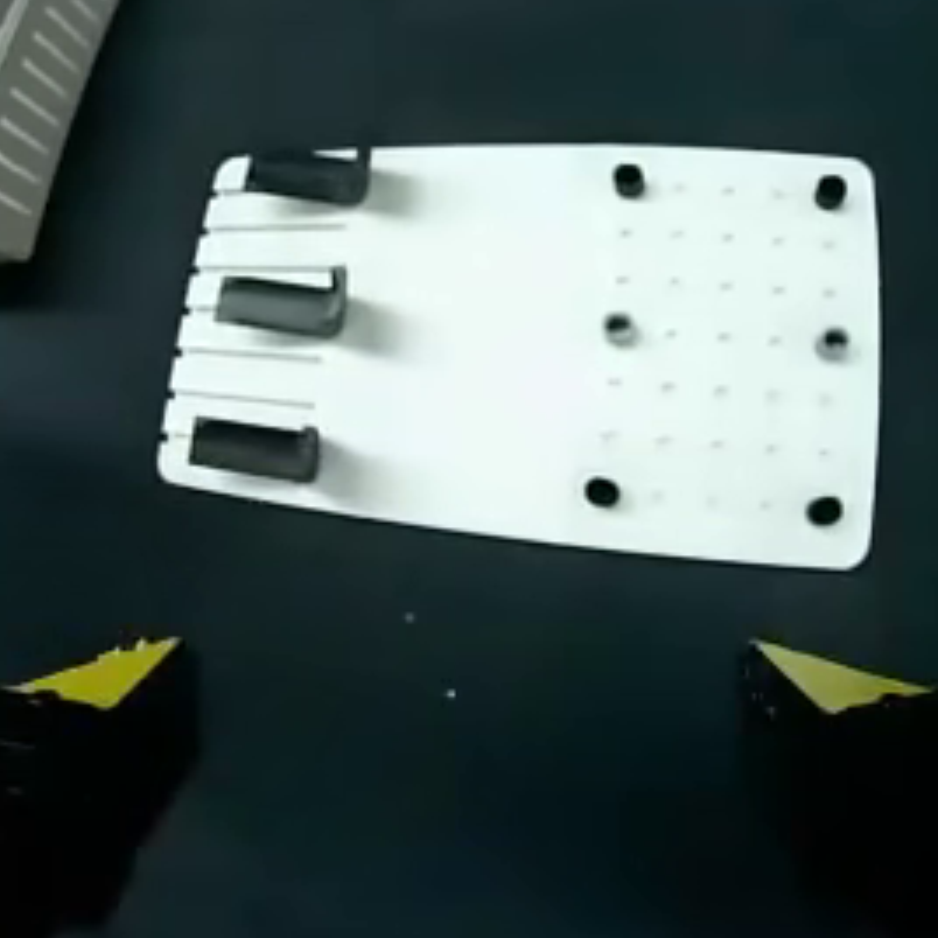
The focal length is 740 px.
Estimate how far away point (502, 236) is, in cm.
29.3
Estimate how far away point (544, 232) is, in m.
0.288
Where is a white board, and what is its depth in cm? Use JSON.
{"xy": [736, 383], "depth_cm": 25.6}
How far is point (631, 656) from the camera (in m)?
0.254
